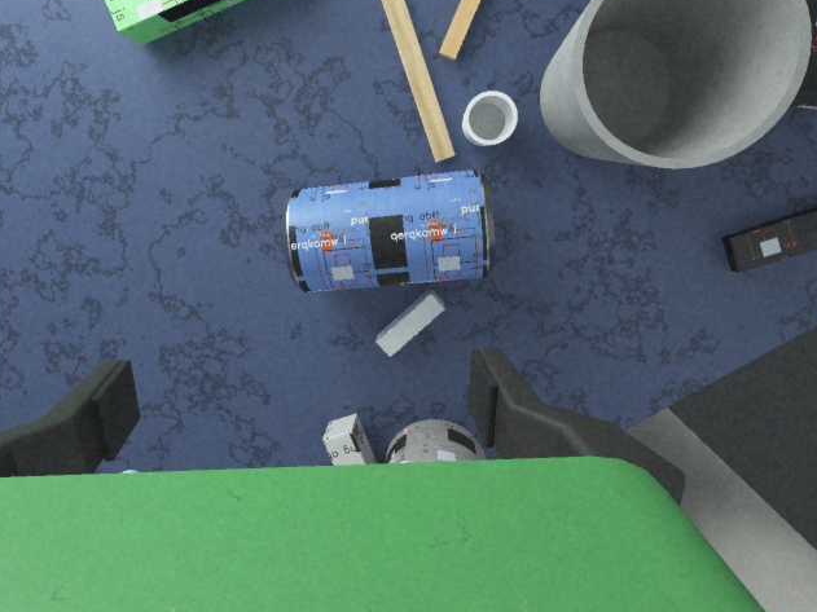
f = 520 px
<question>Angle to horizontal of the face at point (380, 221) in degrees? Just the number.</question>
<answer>18</answer>
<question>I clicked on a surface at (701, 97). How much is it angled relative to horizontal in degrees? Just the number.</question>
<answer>86</answer>
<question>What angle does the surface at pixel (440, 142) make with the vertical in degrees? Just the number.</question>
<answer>90</answer>
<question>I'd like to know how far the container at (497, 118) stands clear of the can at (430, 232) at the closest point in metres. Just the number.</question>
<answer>0.015</answer>
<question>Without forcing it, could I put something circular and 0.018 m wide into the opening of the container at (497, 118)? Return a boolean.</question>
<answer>True</answer>
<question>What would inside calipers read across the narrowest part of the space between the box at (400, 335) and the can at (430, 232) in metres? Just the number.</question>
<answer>0.014</answer>
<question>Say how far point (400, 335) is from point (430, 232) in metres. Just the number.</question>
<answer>0.091</answer>
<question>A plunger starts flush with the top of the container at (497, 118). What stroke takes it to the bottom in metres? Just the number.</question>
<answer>0.026</answer>
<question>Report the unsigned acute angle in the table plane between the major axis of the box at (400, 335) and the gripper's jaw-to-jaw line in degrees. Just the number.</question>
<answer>43</answer>
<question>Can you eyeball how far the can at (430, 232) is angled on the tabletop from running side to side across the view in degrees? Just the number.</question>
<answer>5</answer>
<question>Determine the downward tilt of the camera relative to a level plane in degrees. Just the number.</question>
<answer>76</answer>
